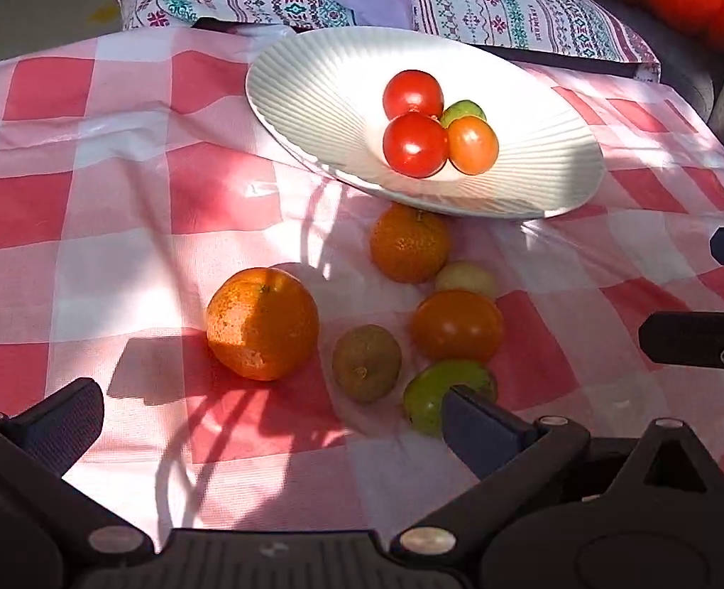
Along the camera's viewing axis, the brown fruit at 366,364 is 19.1 cm out.
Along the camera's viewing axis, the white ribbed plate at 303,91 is 29.8 cm out.
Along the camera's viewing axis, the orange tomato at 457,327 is 20.2 cm out.
